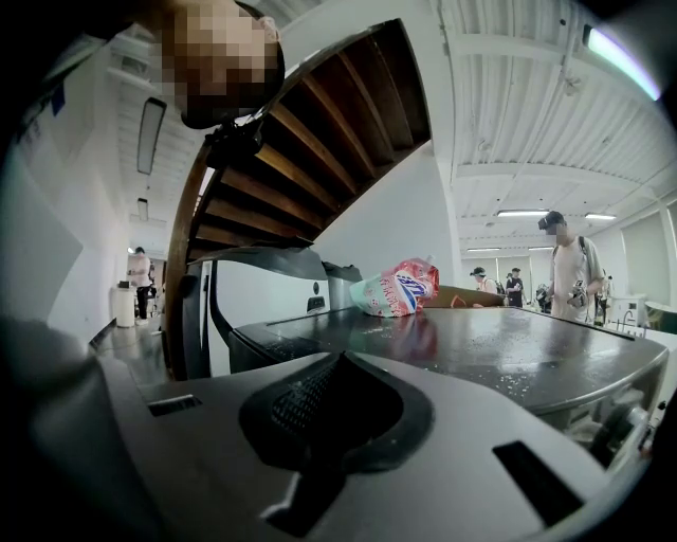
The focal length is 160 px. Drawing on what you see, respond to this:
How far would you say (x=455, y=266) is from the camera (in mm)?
1447

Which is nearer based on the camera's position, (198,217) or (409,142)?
(198,217)

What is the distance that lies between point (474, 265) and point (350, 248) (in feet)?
20.194

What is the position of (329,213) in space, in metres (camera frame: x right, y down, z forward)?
(-0.172, -0.697, 1.981)

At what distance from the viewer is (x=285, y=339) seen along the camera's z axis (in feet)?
0.650

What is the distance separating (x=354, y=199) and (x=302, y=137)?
3.272 ft

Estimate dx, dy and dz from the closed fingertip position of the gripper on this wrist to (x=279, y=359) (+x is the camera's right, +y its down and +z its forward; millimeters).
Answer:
(-57, 40, 37)

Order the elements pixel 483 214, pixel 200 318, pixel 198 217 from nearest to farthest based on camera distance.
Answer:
1. pixel 200 318
2. pixel 198 217
3. pixel 483 214

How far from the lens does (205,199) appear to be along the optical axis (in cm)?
98.8

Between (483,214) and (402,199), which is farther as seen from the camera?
(483,214)

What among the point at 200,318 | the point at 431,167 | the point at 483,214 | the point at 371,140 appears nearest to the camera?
the point at 200,318

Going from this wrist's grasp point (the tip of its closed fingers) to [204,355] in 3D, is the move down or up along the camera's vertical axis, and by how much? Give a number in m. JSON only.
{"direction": "down", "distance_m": 0.295}

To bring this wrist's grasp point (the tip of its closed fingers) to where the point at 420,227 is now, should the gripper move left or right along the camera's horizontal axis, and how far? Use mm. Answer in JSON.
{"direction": "right", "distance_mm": 829}

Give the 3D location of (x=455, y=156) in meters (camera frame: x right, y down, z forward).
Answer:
(1.464, -1.456, 1.579)

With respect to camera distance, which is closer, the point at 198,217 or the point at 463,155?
the point at 198,217

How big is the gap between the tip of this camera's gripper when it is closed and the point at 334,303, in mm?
1107

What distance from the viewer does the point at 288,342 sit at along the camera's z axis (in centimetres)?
18.5

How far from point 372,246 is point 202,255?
1.890 m

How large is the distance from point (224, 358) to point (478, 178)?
11.106 feet

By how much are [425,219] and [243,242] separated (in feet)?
6.558

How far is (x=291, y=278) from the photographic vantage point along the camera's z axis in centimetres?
55.3

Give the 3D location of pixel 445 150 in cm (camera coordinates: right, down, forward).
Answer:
(127.3, -144.9, 151.8)

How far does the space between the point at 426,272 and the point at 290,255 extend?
493mm

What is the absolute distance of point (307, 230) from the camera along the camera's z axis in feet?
6.806

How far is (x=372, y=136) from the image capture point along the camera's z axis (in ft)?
4.314

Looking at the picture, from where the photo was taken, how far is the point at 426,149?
62.36 inches

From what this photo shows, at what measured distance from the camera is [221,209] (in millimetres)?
1177
